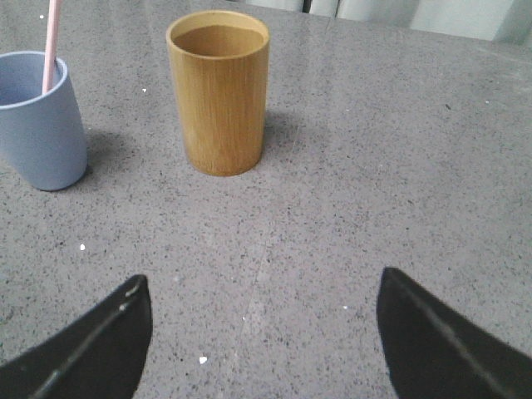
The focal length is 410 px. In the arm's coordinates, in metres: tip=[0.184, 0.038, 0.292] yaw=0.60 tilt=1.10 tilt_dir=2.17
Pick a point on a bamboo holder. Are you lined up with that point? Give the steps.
Bamboo holder: pixel (219, 47)
Where the gripper would land if lowered straight down: below the picture
Offset right in the picture ≈ -0.043 m
Offset up in the picture ≈ 0.288 m
Picture right, in the arm's axes = (cos(yaw), sin(yaw)) = (cos(0.60), sin(0.60)) = (0.825, 0.565)
Picture up, in the arm's axes = (-sin(yaw), cos(yaw)) = (-0.565, 0.825)
Move = offset right * picture right + offset up * picture up = -0.043 * (0.825, 0.565) + 0.288 * (-0.565, 0.825) = (-0.198, 0.213) m
Target = tip + move = (0.184, 0.038) + (-0.198, 0.213) = (-0.014, 0.251) m
Distance to move = sqrt((-0.198)^2 + 0.213^2) = 0.291 m
Lined up (within 0.02 m)? 0.291 >= 0.02, so no
